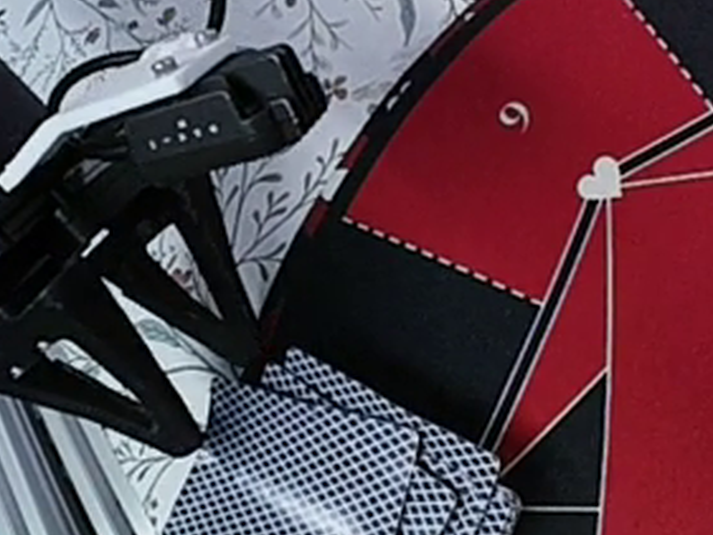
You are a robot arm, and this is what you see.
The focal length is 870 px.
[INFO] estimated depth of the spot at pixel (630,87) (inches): 11.3
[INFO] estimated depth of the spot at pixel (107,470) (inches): 13.5
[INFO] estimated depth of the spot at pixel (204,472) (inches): 11.4
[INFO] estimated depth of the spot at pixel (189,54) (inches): 8.9
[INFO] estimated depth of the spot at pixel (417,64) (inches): 13.2
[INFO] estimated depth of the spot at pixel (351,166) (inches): 13.1
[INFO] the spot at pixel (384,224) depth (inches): 12.5
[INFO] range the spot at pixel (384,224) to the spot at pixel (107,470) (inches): 6.0
